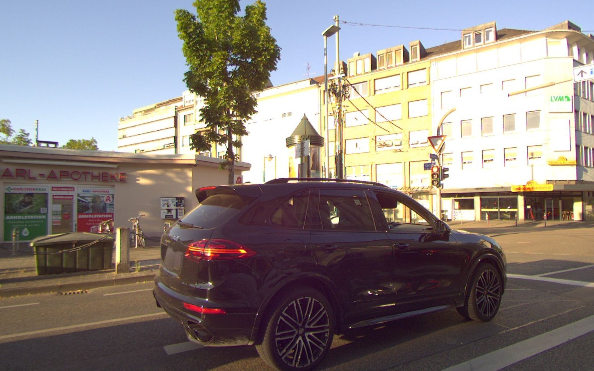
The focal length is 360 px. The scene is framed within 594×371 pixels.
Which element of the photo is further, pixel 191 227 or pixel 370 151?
pixel 370 151

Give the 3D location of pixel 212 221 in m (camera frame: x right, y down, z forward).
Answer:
(-0.73, 0.30, 3.07)

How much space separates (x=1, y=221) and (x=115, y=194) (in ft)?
14.8

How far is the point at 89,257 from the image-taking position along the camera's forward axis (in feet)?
27.5

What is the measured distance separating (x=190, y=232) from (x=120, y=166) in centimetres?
1621

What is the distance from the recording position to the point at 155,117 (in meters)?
62.5

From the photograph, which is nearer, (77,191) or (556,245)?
(556,245)

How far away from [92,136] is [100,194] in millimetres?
71568

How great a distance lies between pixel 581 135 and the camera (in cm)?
3464

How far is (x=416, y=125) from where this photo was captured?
128ft

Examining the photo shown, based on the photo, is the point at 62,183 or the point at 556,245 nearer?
the point at 556,245

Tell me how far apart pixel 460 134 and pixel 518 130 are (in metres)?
4.92

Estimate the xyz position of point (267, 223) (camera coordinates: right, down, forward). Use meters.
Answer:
(-0.25, 0.31, 3.04)

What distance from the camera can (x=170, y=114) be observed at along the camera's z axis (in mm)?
60407

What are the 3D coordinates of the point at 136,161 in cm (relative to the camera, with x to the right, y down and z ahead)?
(-795, -115, 1757)

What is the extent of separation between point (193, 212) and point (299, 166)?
8966 mm

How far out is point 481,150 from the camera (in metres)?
35.6

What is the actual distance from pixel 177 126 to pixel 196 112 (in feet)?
172

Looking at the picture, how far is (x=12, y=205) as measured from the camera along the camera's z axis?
49.3 ft

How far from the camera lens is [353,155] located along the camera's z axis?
42710 mm

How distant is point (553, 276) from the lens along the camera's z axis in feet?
24.1

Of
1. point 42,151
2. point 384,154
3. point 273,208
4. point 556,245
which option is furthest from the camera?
point 384,154

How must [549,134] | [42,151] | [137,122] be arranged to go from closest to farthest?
1. [42,151]
2. [549,134]
3. [137,122]
